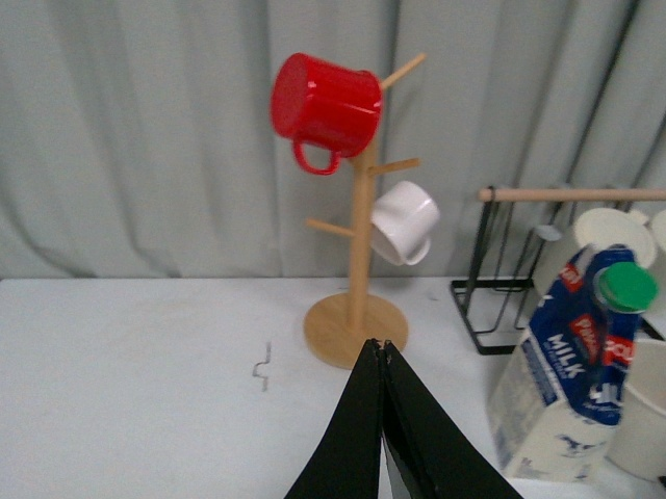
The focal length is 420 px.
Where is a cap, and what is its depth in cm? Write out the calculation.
Position in the image: (628, 288)
Opposite edges: (609, 305), (645, 270)
Size in the image = √((645 - 609)² + (305 - 270)²) = 50 px
Real size ≈ 3.2 cm
Depth = focal length · real size / size in the image = 420 · 3.2 / 50 = 26.9 cm
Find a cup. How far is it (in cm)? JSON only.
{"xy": [325, 103], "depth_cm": 31.3}
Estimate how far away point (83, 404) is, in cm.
41.2
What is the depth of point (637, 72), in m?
0.426
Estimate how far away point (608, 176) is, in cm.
50.1
